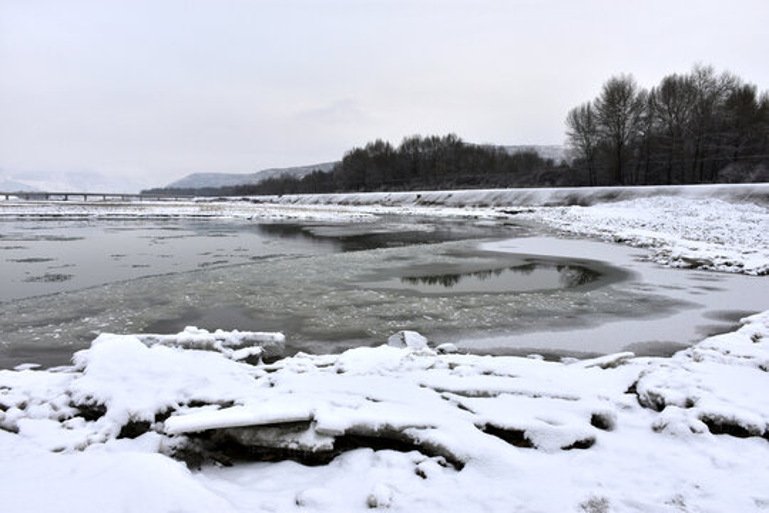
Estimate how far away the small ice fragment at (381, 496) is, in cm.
301.6
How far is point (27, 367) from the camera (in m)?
5.672
